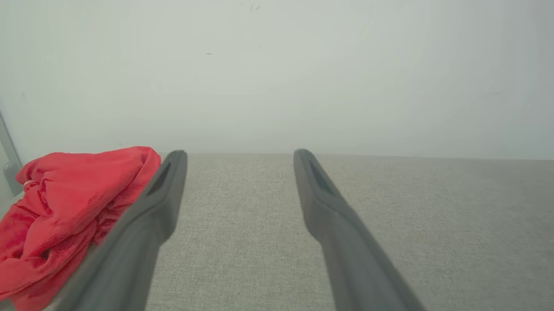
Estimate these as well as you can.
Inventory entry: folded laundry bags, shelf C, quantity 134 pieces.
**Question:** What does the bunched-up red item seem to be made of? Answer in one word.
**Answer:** Fabric

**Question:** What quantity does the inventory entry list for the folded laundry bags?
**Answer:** The entry lists 134 pieces.

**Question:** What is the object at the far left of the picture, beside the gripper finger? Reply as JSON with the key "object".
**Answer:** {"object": "crumpled red cloth"}

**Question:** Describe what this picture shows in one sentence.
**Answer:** A gripper's two dark grey fingers reach over a plain grey surface in front of a pale wall, with a crumpled red cloth item off to one side.

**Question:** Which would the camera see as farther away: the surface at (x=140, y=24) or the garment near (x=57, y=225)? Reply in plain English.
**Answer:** In this photo, of the surface at (x=140, y=24) and the garment near (x=57, y=225), the more distant one is the surface at (x=140, y=24).

